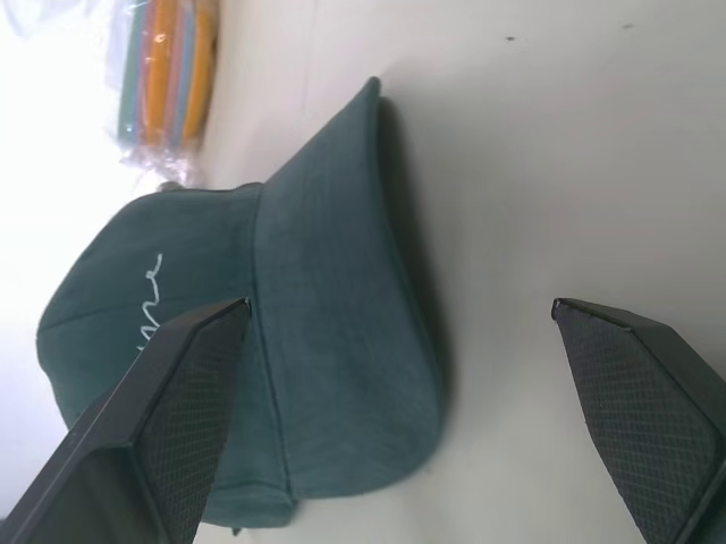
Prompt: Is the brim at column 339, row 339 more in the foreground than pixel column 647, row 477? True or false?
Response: False.

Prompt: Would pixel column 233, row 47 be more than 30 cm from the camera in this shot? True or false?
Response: True.

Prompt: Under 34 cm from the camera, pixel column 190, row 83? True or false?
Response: False.

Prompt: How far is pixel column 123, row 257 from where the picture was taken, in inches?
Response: Pixel column 123, row 257 has a depth from the camera of 8.0 in.

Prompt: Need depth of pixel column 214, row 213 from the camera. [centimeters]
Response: Along the camera's viewing axis, pixel column 214, row 213 is 20.9 cm out.

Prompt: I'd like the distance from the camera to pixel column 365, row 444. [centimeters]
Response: The z-distance from the camera to pixel column 365, row 444 is 15.5 cm.

